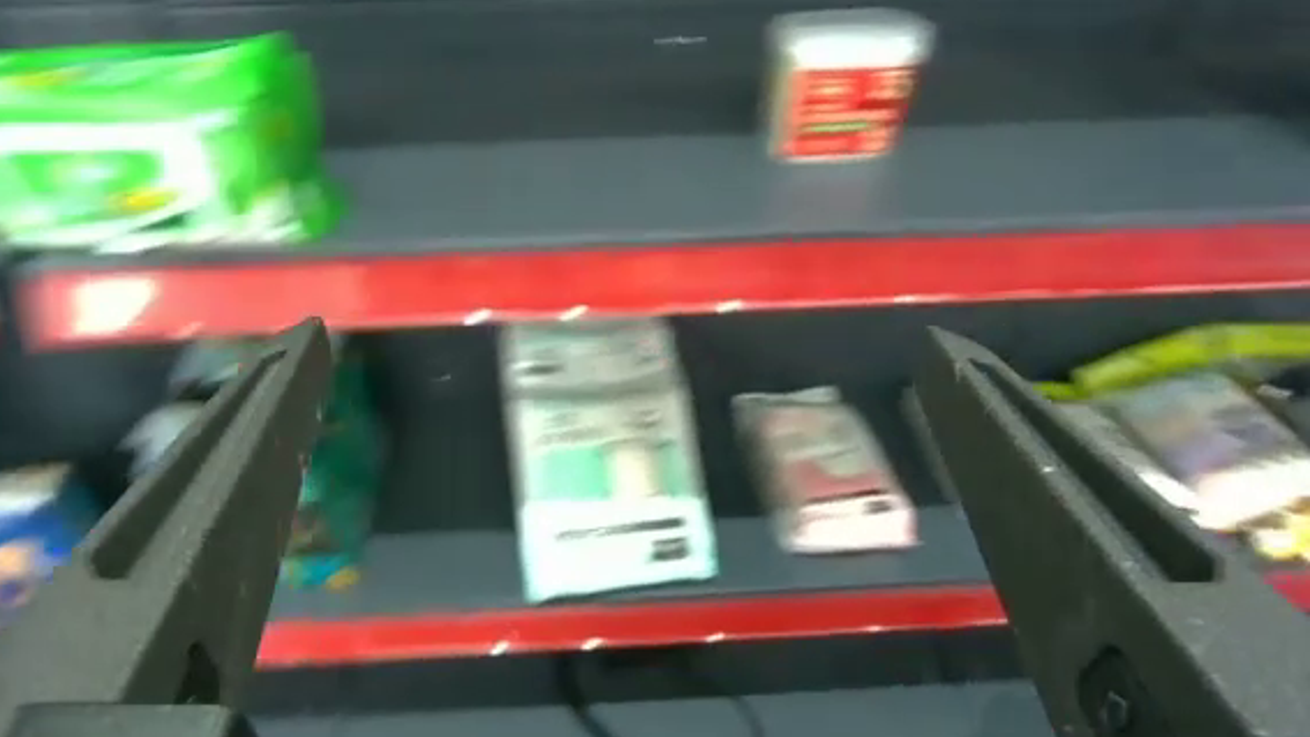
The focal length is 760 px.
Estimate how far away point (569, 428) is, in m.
0.77
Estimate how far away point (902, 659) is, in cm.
110.8
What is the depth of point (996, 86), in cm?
57.0
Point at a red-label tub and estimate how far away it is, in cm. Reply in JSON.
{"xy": [844, 84], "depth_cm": 45.8}
